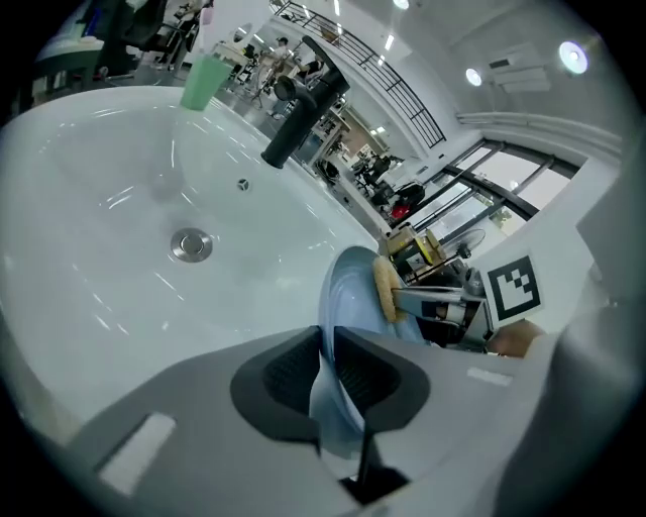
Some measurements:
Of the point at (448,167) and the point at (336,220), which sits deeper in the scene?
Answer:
point at (448,167)
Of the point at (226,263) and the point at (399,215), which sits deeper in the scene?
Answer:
point at (399,215)
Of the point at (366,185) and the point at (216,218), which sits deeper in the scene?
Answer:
point at (366,185)
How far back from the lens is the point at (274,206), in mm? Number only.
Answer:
226
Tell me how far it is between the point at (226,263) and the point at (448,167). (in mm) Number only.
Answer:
5528
